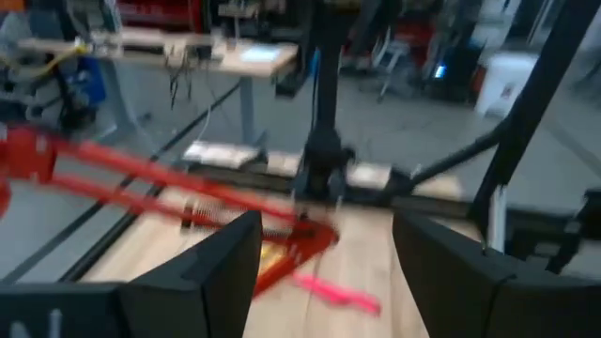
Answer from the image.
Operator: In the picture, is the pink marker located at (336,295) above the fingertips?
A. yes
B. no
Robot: B
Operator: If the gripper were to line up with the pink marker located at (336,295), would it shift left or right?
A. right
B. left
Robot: A
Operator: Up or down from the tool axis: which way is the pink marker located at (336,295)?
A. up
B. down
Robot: B
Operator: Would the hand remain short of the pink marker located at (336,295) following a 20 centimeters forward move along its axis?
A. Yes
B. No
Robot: A
